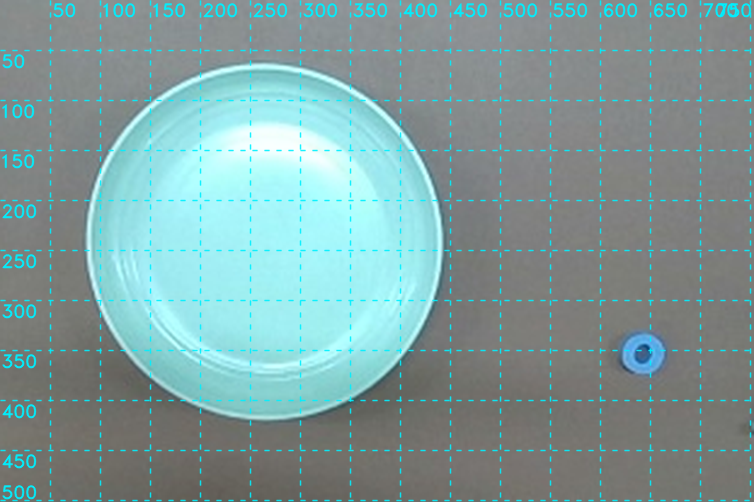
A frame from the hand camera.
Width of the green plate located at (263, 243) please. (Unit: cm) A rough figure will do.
20
